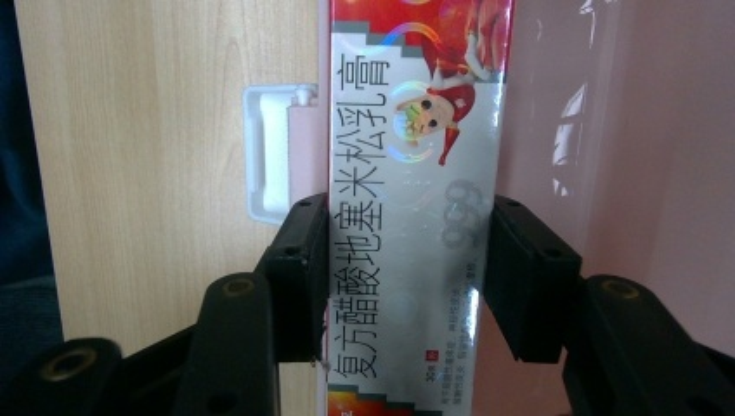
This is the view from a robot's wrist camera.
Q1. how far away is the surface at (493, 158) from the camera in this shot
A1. Estimated at 3.4 in.

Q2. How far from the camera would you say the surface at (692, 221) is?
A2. About 9.3 in from the camera.

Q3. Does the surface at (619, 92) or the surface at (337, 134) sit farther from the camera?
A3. Probably the surface at (619, 92).

